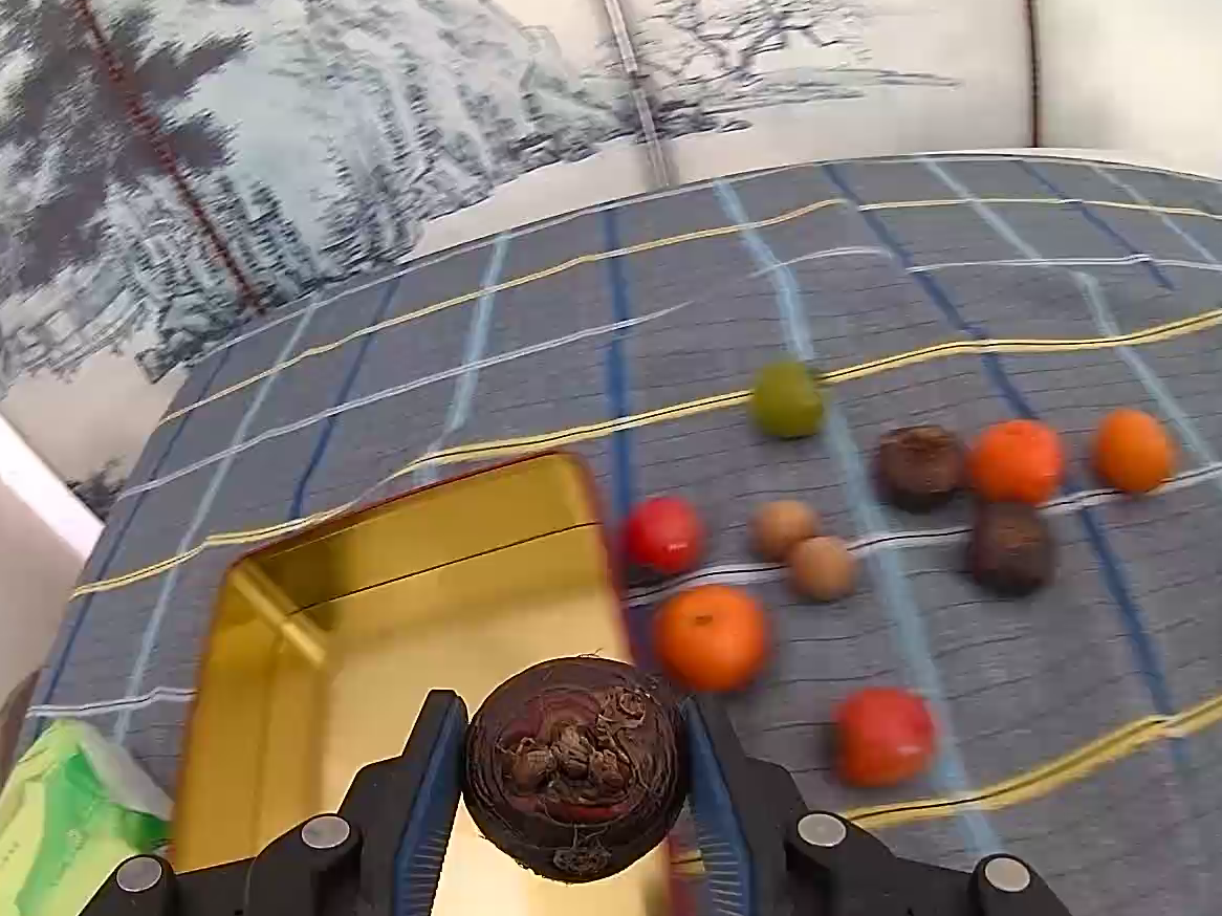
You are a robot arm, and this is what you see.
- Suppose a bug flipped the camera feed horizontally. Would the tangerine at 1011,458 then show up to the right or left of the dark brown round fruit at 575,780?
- Left
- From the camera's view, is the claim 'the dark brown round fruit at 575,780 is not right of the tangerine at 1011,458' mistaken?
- No
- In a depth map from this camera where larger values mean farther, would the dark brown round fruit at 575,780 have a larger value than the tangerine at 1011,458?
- No
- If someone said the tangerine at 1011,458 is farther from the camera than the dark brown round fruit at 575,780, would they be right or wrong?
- Right
